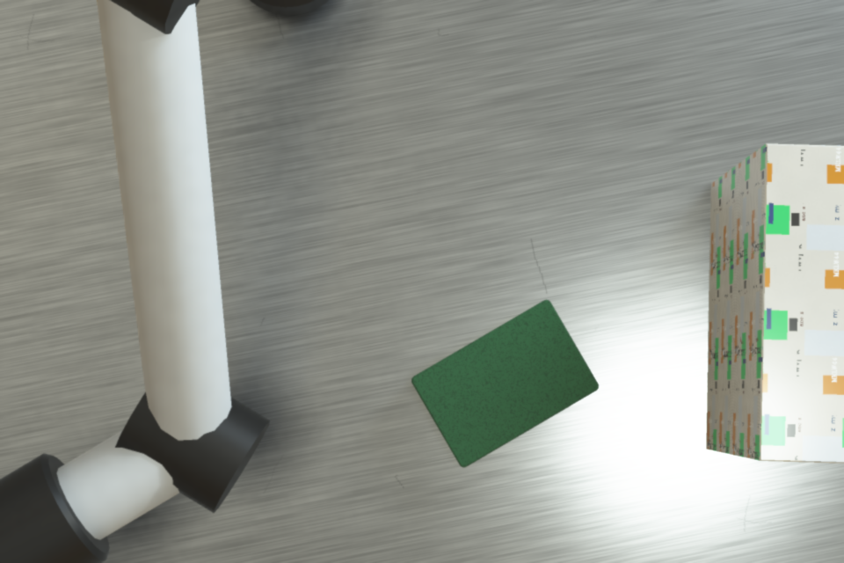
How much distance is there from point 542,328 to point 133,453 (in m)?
0.277

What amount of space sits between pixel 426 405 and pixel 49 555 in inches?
10.32

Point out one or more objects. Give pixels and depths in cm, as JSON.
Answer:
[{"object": "box", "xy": [777, 307], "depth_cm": 109.1}]

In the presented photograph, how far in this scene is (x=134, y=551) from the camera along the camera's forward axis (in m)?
1.297

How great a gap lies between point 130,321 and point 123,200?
0.967 ft

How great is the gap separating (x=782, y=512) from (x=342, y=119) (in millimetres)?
360

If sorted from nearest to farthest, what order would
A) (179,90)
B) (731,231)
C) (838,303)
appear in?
(179,90)
(838,303)
(731,231)

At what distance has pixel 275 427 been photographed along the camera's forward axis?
130.1 centimetres

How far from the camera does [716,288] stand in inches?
50.03

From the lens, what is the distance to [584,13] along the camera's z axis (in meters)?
1.313

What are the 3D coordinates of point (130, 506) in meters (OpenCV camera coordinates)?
(-0.152, 0.117, 1.114)

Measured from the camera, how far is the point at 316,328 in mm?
1304

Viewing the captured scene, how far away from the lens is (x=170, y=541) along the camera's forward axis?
51.08 inches

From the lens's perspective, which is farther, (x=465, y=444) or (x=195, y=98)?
(x=465, y=444)

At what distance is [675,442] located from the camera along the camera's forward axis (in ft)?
4.264

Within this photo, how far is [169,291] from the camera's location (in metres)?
1.040

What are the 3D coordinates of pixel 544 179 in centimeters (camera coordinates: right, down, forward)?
(7.5, -6.2, 130.8)
